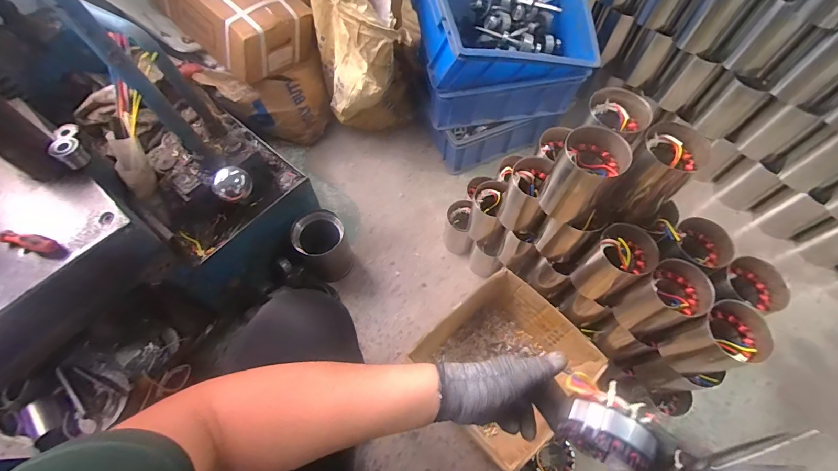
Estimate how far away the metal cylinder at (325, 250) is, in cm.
93.5
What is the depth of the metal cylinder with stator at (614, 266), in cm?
67.9
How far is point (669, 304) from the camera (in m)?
0.611
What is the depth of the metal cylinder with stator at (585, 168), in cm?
60.9
